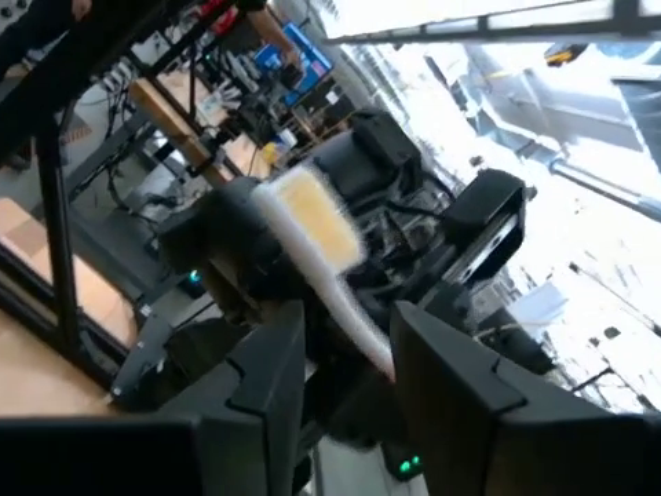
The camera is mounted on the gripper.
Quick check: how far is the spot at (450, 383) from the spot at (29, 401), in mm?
580 mm.
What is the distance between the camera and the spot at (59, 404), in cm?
52.5 cm.
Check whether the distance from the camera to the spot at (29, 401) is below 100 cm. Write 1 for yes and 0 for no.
1
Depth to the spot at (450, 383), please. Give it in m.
0.073 m.
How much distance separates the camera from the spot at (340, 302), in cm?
18.4 cm.
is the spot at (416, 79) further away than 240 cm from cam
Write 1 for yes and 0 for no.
1
